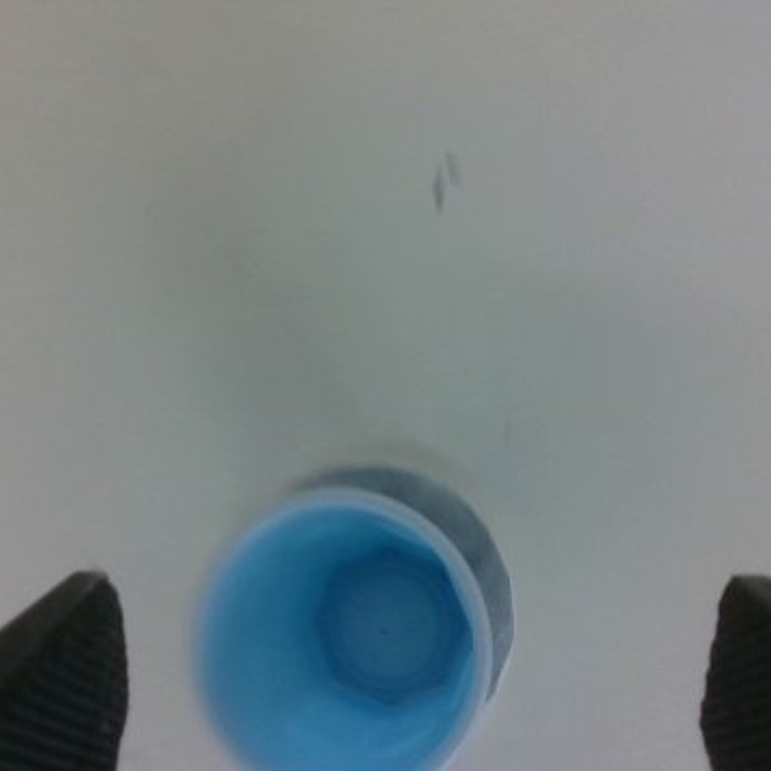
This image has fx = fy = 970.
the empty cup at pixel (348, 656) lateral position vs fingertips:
1.0 cm to the left
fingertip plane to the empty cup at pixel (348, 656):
14.4 cm
